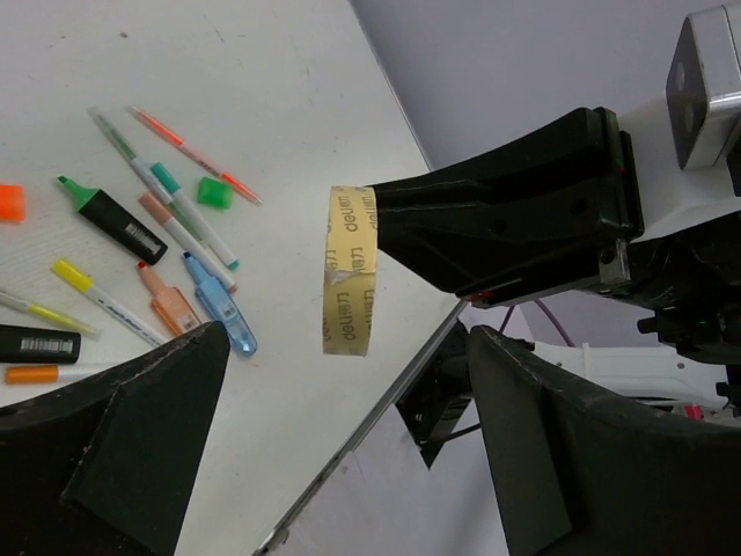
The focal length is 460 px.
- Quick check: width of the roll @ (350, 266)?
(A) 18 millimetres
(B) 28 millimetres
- A
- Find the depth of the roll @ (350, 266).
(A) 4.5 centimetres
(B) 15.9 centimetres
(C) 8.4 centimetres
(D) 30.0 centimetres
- B
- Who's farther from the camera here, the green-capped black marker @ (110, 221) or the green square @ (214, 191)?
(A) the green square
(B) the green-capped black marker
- A
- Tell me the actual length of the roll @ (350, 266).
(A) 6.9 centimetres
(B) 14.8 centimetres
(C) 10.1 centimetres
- A
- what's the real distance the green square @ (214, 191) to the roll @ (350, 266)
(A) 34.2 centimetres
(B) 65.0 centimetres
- A
